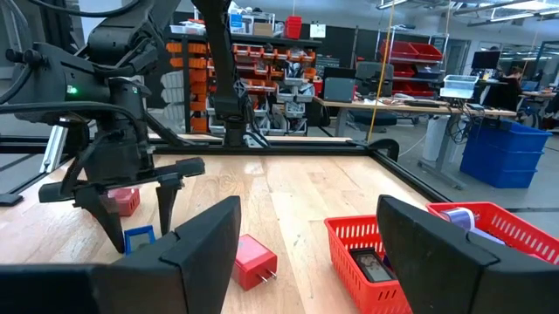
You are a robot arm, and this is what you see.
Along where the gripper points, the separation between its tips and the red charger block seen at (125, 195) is 29.0cm.
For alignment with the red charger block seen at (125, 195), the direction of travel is left.
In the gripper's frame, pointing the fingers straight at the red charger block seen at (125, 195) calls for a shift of 25.2cm left and 15.2cm down.
